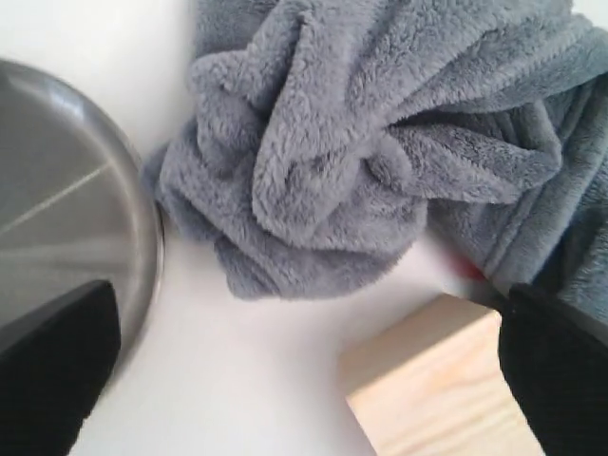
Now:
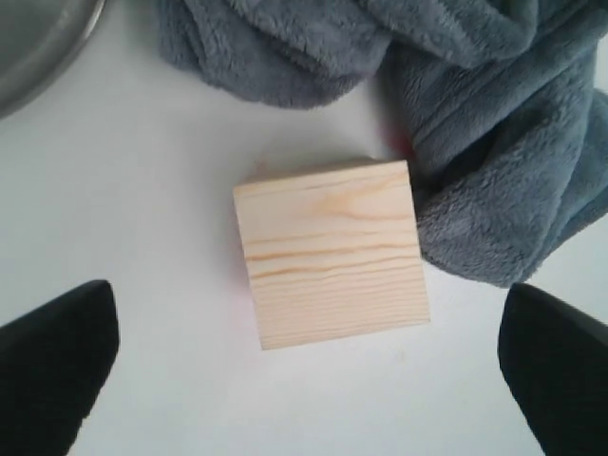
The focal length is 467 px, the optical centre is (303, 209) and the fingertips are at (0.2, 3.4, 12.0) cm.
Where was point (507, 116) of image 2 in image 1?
[568, 225]
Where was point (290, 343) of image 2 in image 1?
out of view
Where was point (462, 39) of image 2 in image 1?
[498, 182]
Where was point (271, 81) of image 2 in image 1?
[338, 278]
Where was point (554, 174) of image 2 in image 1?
out of view
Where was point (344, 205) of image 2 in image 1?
[456, 375]
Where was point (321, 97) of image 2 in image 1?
[384, 267]
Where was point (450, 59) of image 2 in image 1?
[495, 202]
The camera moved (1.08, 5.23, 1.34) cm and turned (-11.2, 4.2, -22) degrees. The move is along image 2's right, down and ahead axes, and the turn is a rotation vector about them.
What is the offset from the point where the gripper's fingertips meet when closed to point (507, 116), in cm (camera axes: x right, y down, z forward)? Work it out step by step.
Same point in image 1: (568, 225)
Lens distortion: small
Corrected for the turn = (568, 225) rotated by (11.2, -4.2, 22) degrees = (516, 225)
Shift in y = 225 - 116 = 109 px
Pixels from centre = 225 - 209 = 16 px
Depth = (focal length * move down - pixels from centre * move ahead) / shift = (467 * 5.23 - 16 * 1.34) / 109 = (2442.41 - 21.44) / 109 = 2420.97 / 109 = 22.2 cm
Right of the camera = (x - centre x) * depth / focal length = (507 - 303) * 22.2 / 467 = 9.7 cm
Down from the camera = (y - centre y) * depth / focal length = (116 - 209) * 22.2 / 467 = -4.4 cm
Offset = (right, down, depth) - fingertips = (9.7, -4.4, 22.2) - (0.2, 3.4, 12.0) = (9.5, -7.8, 10.2) cm
Between the fingers? no
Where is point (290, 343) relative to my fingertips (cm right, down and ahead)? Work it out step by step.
Same point in image 1: out of view, so can't triangulate
Estimated depth ≈ 21.0 cm
Right of the camera = (x - centre x) * depth / focal length = (290 - 303) * 21.0 / 467 = -0.6 cm
Down from the camera = (y - centre y) * depth / focal length = (343 - 209) * 21.0 / 467 = 6.0 cm
Offset = (right, down, depth) - fingertips = (-0.6, 6.0, 21.0) - (0.2, 3.4, 12.0) = (-0.8, 2.6, 9.0) cm
Between the fingers? no
